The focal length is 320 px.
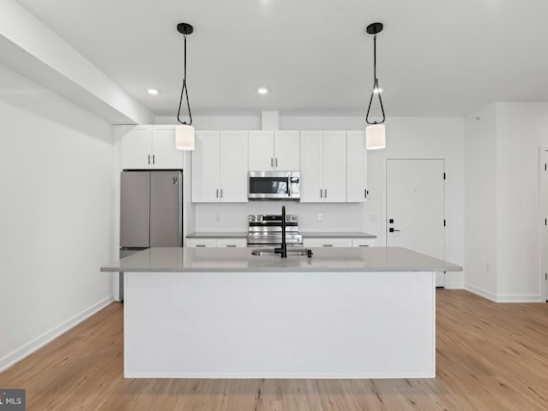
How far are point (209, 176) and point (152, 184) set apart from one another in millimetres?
779

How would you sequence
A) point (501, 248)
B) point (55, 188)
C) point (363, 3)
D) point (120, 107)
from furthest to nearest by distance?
1. point (501, 248)
2. point (120, 107)
3. point (55, 188)
4. point (363, 3)

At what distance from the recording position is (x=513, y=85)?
12.6 feet

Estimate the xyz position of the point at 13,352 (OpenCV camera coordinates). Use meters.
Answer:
(-2.15, 1.21, 2.62)

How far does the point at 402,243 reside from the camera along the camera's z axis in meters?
5.14

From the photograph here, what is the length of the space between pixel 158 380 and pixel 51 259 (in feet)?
5.61

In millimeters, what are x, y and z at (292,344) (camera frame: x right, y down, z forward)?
(135, 1032, 2422)

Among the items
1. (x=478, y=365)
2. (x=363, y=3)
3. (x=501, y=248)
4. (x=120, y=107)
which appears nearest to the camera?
(x=363, y=3)

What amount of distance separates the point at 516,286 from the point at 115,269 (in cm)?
500

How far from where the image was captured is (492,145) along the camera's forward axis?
14.9 ft

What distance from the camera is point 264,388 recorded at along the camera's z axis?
2298 millimetres

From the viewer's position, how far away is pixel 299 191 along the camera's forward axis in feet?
15.0

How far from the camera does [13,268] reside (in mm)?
2656

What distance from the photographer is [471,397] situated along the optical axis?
7.33 ft

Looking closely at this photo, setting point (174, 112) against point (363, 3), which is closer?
point (363, 3)

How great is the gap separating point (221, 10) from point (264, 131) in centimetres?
236

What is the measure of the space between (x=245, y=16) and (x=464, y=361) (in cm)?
327

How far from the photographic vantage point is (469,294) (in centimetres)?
487

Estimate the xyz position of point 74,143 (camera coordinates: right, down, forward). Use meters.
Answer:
(-2.19, -0.68, 3.51)

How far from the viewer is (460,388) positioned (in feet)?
7.68

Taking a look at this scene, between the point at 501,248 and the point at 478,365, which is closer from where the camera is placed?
the point at 478,365

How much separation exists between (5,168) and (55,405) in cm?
184

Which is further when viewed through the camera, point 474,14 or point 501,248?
point 501,248
